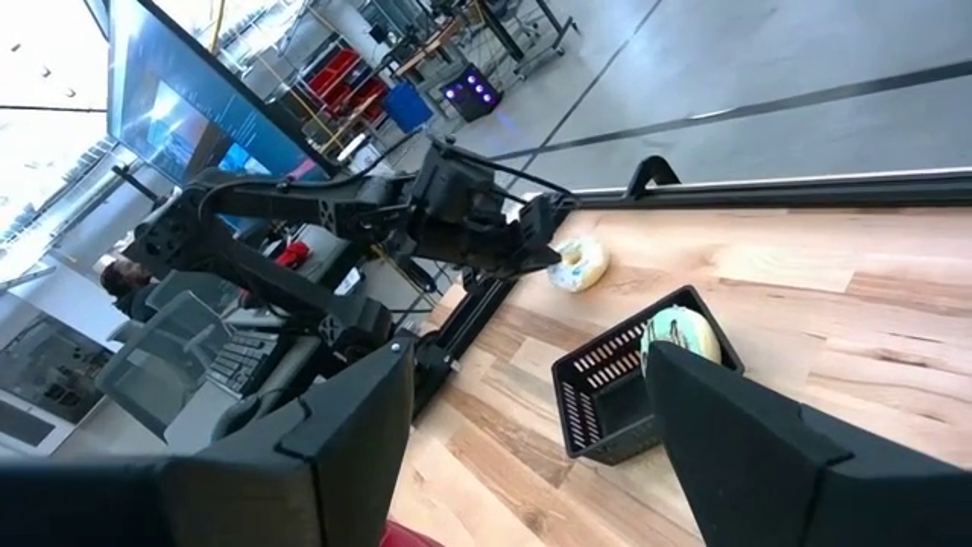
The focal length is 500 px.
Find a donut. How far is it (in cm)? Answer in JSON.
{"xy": [577, 266], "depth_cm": 64.4}
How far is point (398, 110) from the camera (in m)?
5.701
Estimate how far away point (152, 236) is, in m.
0.561
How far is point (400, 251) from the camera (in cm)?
55.6
